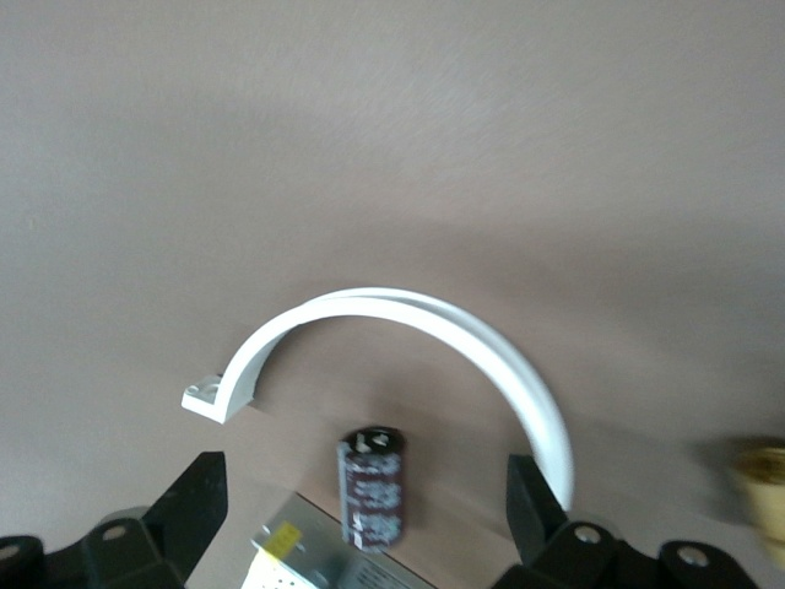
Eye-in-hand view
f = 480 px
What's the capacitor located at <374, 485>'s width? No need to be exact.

3 cm

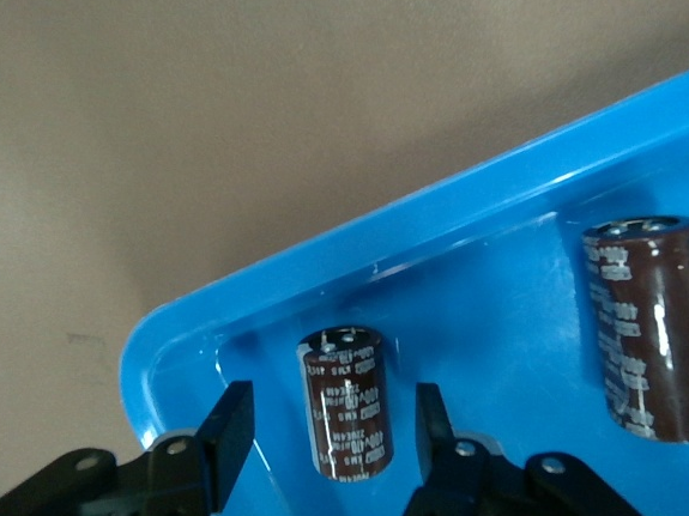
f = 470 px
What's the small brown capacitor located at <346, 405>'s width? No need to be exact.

3 cm

